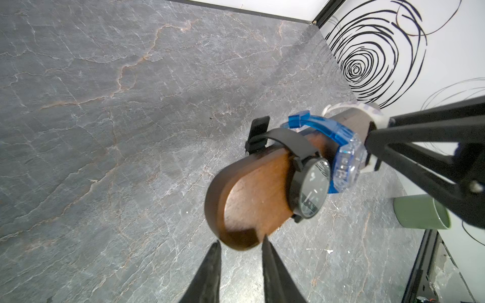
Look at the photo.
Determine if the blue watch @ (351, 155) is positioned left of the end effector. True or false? false
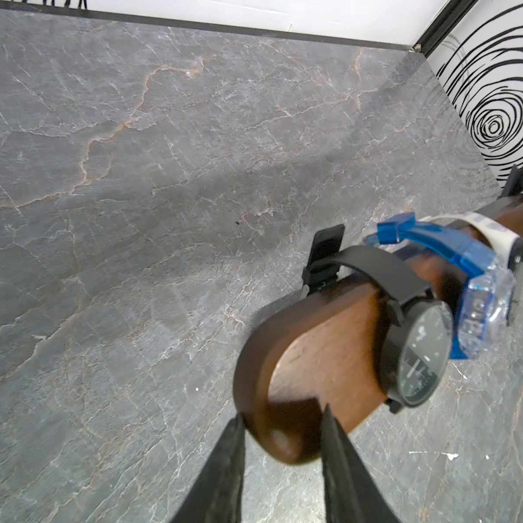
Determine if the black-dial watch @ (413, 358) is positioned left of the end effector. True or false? false
